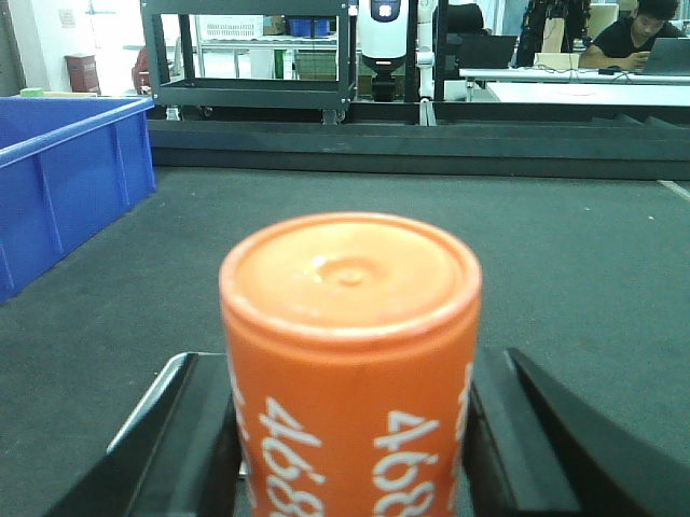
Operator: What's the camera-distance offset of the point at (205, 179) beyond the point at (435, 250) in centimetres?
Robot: 98.1 centimeters
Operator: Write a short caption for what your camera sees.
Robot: An orange cylinder with white printed digits is held up close between dark gripper fingers, with a workshop in the background.
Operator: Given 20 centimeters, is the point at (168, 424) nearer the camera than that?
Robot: Yes
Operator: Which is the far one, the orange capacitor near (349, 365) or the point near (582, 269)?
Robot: The point near (582, 269)
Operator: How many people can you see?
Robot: There is one person in view.
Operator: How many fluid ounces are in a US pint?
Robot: 16 fluid ounces
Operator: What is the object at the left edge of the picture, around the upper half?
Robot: It is a blue plastic bin, only partly in view.
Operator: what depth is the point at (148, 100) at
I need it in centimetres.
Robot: 85.7 centimeters
